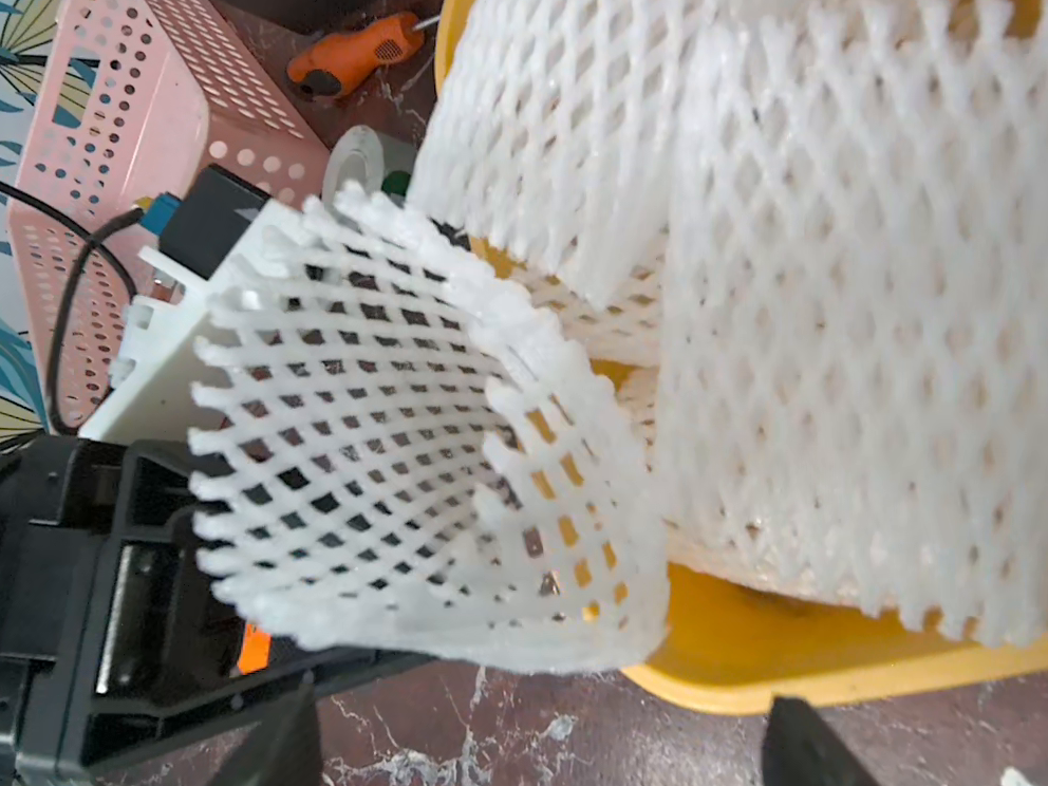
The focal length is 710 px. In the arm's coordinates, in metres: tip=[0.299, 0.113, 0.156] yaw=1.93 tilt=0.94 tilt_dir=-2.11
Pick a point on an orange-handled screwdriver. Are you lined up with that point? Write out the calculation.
Orange-handled screwdriver: at (343, 57)
Spot straight below the gripper: (802, 637)
Offset right in the picture ~ -0.239 m
Offset up in the picture ~ 0.247 m
Picture right, in the arm's axes = (cos(yaw), sin(yaw)) = (cos(1.93), sin(1.93)) = (-0.352, 0.936)
Picture up, in the arm's axes = (-sin(yaw), cos(yaw)) = (-0.936, -0.352)
Move = offset right * picture right + offset up * picture up = -0.239 * (-0.352, 0.936) + 0.247 * (-0.936, -0.352) = (-0.147, -0.311) m
Target = tip + move = (0.299, 0.113) + (-0.147, -0.311) = (0.152, -0.198) m
Distance to move = sqrt((-0.147)**2 + (-0.311)**2) = 0.344 m
Lined up (within 0.02 m)? 0.344 >= 0.02, so no
